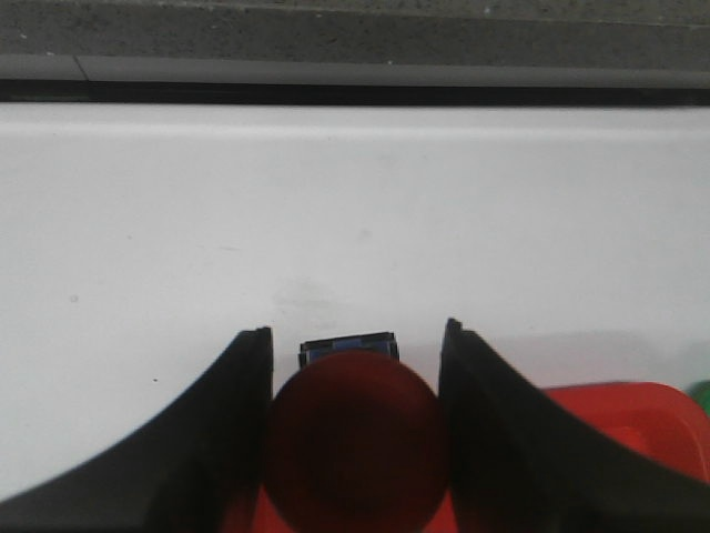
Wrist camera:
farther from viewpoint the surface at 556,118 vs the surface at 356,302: The surface at 556,118.
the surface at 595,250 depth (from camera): 35 cm.
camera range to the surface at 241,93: 34 cm.
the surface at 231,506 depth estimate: 9 cm.
